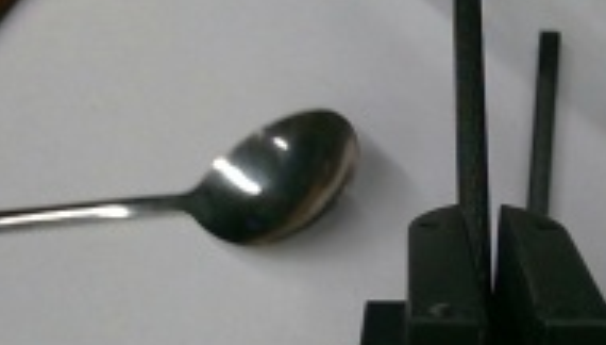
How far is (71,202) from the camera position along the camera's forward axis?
20.3 centimetres

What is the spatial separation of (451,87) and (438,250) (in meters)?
0.12

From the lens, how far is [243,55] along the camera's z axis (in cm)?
22.0

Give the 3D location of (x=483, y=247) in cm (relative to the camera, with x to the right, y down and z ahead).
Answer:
(2.6, 1.1, 9.8)

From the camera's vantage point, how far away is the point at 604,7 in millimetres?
202

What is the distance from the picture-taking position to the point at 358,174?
18.7cm

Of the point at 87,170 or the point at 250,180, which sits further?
the point at 87,170

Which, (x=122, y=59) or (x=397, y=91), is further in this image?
(x=122, y=59)

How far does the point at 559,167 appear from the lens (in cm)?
17.5

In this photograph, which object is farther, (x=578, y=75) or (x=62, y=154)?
(x=62, y=154)

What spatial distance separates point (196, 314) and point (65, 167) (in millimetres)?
65

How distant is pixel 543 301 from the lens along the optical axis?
0.07 meters

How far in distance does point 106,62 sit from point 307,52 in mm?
64

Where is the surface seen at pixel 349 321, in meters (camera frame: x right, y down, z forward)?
(0.011, 0.035, 0.164)

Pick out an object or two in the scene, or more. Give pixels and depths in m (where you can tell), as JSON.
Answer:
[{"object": "long metal spoon", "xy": [279, 170], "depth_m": 0.173}, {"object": "black chopstick", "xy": [470, 52]}]

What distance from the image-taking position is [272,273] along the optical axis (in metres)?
0.18

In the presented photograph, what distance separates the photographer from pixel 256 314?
17.1 cm

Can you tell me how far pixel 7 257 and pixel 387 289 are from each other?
0.10m
